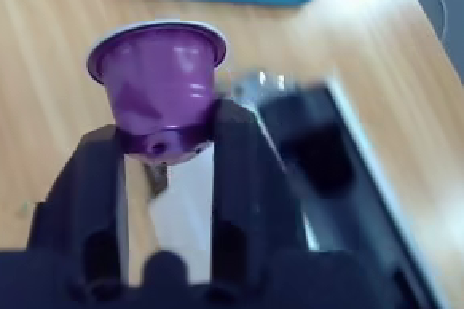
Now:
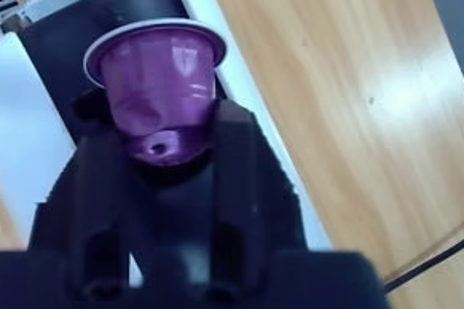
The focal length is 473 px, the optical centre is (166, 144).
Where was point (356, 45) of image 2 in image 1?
[421, 153]
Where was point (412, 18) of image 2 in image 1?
out of view
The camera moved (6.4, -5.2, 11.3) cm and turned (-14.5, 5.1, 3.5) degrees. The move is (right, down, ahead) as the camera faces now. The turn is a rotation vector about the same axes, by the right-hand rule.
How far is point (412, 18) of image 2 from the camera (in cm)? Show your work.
Match in image 1: out of view, so can't triangulate
Depth by eye ~ 44.2 cm
